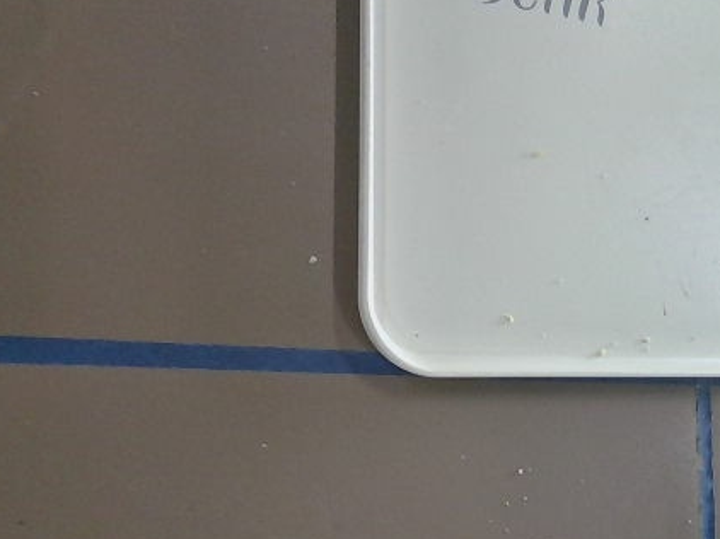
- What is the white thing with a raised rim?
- It looks like a shallow tray.
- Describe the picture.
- A white tray with rounded corners, some crumbs and partly visible writing sits on a brownish surface marked with blue strips.
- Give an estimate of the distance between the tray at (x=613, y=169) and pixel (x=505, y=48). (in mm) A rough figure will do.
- 81 millimeters.
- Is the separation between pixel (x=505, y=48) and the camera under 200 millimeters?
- No.
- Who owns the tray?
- I can't tell who owns it from the photo.
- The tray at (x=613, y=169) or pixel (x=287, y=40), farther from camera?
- The tray at (x=613, y=169).
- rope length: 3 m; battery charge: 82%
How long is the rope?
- The rope is 3 m long.
